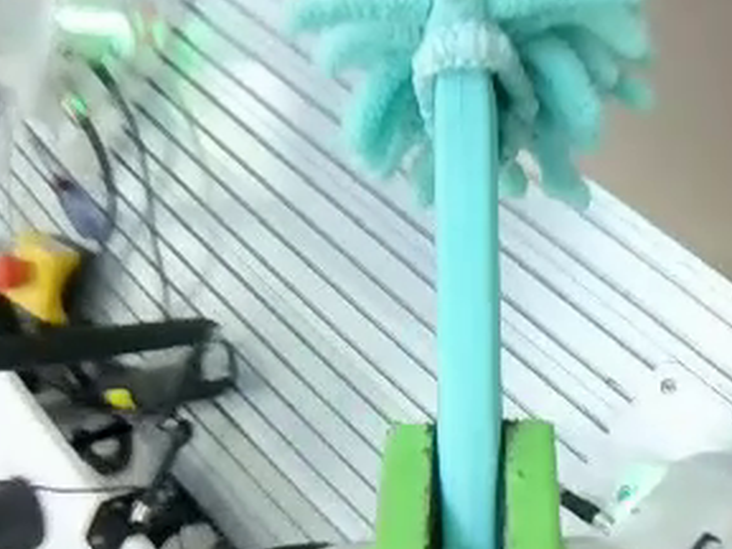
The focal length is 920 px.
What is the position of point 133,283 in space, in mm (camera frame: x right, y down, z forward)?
(-242, 10, 939)

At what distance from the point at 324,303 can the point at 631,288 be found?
278mm

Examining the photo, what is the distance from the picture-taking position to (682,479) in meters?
0.558

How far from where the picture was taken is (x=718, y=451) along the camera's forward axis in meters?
0.596

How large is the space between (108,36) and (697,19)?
623 mm

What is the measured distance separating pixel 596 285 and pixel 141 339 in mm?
337

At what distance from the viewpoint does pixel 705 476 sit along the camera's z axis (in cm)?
54.9

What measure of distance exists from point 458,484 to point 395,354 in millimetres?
631

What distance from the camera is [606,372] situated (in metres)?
0.646

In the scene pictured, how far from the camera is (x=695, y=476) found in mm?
552

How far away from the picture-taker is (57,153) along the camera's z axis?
99.0 cm

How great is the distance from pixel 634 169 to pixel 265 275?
1.380ft

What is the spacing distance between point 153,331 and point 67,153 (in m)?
0.378

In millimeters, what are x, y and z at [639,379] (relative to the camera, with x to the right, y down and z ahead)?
(192, 76, 632)

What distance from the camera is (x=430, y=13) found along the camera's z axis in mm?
137

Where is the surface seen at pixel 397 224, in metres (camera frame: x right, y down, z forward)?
(0.025, -0.040, 0.752)

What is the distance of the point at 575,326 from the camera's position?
662mm

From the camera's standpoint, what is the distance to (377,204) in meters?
0.762
